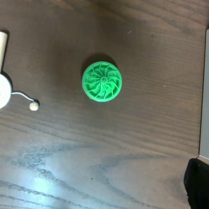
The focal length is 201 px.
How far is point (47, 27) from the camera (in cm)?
27.7
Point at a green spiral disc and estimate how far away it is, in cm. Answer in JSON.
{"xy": [102, 81], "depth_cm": 25.2}
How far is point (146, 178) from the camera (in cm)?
28.2
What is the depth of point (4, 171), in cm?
26.7
